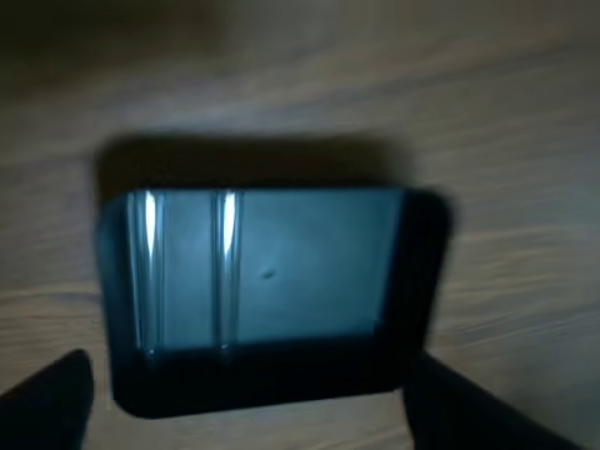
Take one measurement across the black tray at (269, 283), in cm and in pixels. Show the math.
Real size ≈ 12.7 cm
Edges: (272, 189), (274, 403)
Apparent size = √((274 − 272)² + (403 − 189)²) = 214 px
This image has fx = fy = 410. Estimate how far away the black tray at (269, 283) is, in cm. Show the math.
Distance from the camera = focal length × real size ÷ apparent size = 410 × 12.7 ÷ 214 = 24.3 cm
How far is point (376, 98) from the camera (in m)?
0.231
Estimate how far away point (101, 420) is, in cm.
26.9
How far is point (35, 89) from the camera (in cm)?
19.7
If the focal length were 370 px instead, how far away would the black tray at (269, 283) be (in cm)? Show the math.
Distance from the camera = focal length × real size ÷ apparent size = 370 × 12.7 ÷ 214 = 22.0 cm
